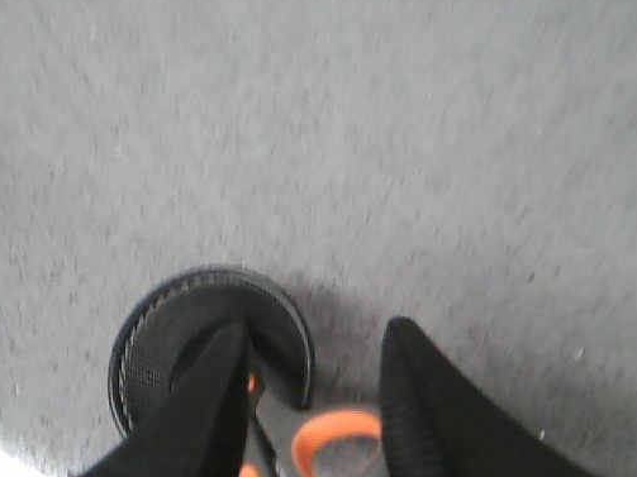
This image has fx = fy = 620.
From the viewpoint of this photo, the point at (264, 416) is 0.25 m away.
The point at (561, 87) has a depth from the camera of 0.42 m.
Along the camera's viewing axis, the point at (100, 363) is 0.36 m out.
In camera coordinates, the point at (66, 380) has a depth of 0.36 m.
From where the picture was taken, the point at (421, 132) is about 0.41 m away.
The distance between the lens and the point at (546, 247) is 0.38 m.
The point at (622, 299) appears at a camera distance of 0.37 m.
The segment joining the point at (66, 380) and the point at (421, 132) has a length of 0.26 m.
